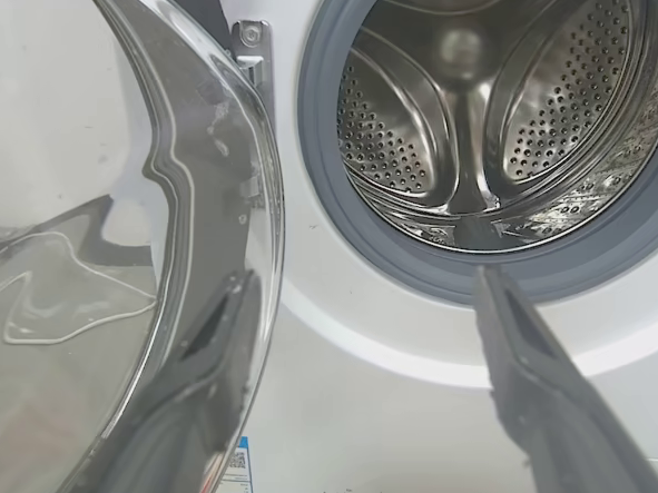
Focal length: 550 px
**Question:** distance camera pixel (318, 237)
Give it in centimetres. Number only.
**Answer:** 48.4

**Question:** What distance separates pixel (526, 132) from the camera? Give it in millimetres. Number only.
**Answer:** 796

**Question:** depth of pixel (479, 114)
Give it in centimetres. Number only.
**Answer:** 79.8

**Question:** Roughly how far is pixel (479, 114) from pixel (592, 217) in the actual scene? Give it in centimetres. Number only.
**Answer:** 35.3

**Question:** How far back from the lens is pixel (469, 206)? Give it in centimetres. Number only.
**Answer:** 86.5

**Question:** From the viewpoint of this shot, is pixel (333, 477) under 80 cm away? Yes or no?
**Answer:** yes

